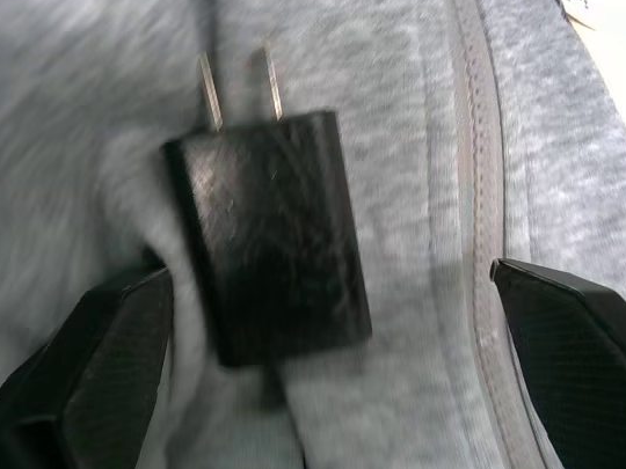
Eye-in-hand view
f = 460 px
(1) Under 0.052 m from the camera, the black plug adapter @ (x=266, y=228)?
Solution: Nope
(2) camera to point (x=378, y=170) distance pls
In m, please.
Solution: 0.104 m
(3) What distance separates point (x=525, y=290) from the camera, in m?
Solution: 0.089 m
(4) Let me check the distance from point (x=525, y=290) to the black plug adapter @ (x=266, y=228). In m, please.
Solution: 0.052 m
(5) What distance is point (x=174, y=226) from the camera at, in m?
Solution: 0.088 m
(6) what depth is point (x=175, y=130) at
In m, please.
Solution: 0.090 m
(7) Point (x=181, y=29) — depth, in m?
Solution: 0.088 m
